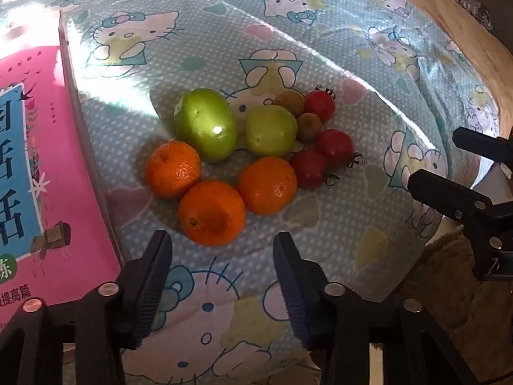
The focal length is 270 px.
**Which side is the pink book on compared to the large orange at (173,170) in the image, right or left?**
left

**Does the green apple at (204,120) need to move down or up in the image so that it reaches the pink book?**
down

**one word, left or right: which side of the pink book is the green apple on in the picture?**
right

